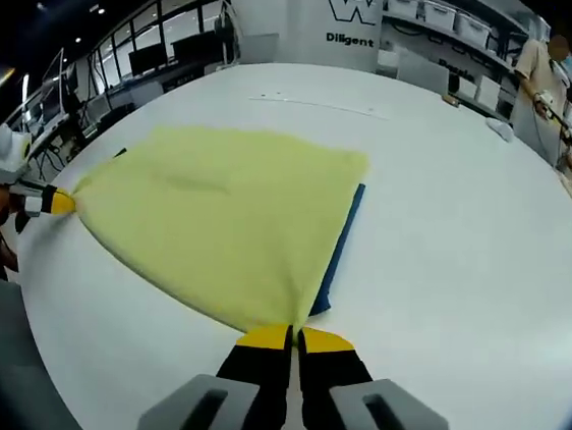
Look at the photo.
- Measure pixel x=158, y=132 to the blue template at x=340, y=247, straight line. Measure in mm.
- 367 mm.
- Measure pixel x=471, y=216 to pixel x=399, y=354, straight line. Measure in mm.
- 183 mm.
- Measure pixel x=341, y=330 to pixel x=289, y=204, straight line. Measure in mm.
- 104 mm.
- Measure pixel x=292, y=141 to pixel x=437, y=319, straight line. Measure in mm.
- 240 mm.
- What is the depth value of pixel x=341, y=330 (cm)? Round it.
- 12 cm.
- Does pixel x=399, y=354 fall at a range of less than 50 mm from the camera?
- No.
